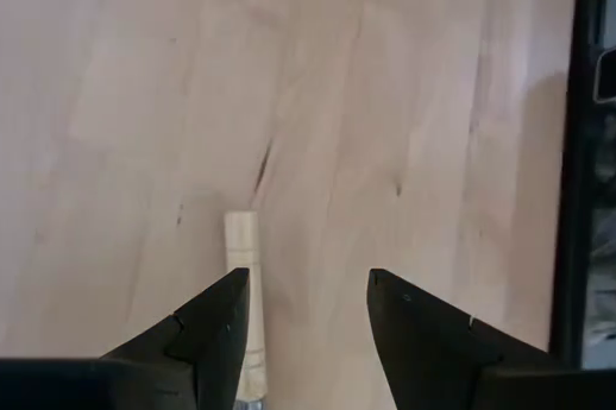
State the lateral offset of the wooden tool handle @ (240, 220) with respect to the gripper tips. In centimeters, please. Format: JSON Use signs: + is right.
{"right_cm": -2.7}

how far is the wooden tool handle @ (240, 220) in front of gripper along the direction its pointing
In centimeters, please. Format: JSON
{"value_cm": 9.0}

